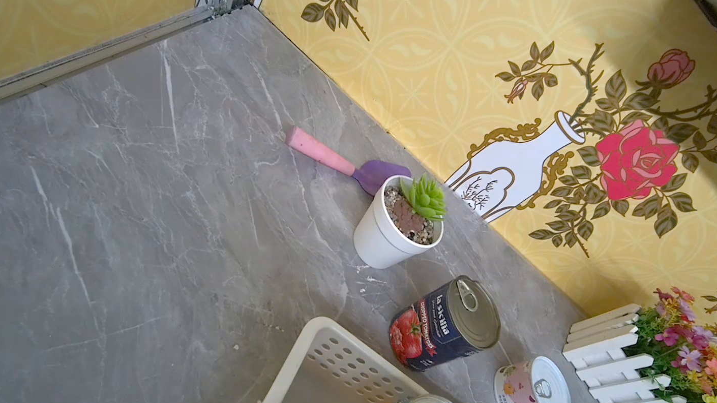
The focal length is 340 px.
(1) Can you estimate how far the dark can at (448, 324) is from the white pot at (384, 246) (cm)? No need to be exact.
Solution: About 11 cm
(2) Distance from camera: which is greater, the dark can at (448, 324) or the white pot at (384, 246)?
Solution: The white pot
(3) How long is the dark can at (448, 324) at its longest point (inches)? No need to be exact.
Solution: About 5 in
